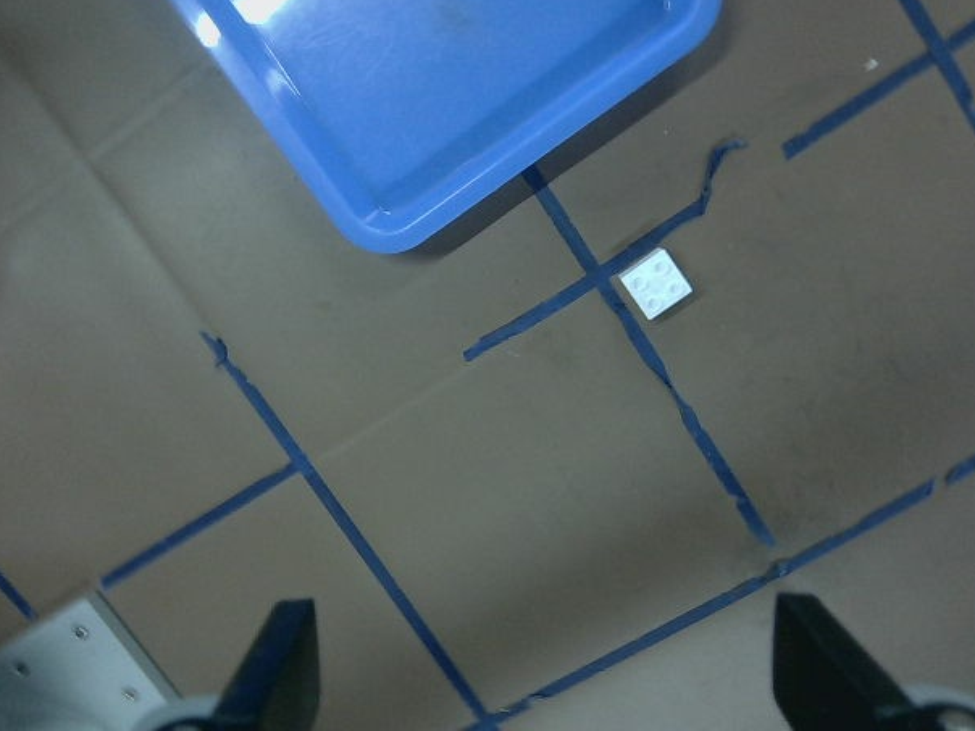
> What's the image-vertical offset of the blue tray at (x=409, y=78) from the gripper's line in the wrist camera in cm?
18.8 centimeters up
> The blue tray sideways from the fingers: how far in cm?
6.1 centimeters to the left
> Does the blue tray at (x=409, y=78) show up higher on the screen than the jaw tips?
yes
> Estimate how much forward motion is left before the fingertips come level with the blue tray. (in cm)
approx. 32.9 centimeters
